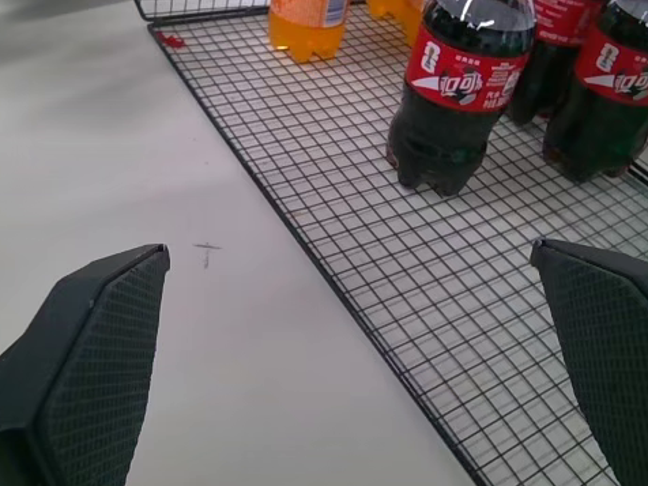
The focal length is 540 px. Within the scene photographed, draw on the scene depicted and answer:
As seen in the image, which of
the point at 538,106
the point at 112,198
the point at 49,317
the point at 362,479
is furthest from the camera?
the point at 538,106

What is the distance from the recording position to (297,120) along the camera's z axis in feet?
1.22

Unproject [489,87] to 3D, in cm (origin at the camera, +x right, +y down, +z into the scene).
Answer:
(8.7, -8.2, 28.4)

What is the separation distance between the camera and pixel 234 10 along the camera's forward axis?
46.4cm

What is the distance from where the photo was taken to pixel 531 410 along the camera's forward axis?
0.25 metres

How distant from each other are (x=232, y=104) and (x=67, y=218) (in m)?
0.15

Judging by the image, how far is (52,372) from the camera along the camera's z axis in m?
0.06

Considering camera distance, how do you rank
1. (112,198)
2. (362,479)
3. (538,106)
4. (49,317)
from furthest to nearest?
(538,106) → (112,198) → (362,479) → (49,317)

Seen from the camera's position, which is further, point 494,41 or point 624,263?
point 494,41

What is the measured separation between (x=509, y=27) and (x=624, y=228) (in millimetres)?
162

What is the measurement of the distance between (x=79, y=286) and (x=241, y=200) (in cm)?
23.4

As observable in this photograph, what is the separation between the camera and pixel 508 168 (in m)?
0.38

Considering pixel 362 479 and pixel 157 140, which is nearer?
pixel 362 479

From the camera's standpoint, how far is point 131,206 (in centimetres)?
28.9

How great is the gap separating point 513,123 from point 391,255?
0.601ft

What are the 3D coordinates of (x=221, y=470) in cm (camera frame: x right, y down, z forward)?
(-3.9, 8.7, 20.4)

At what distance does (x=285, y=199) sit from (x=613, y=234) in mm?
207

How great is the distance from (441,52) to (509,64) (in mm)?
36

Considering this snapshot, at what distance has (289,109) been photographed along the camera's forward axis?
14.98 inches

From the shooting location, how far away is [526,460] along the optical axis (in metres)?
0.23

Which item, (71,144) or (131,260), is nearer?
(131,260)

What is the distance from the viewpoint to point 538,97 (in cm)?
38.6

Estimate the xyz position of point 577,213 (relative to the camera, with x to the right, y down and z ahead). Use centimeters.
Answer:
(16.5, -2.0, 35.4)
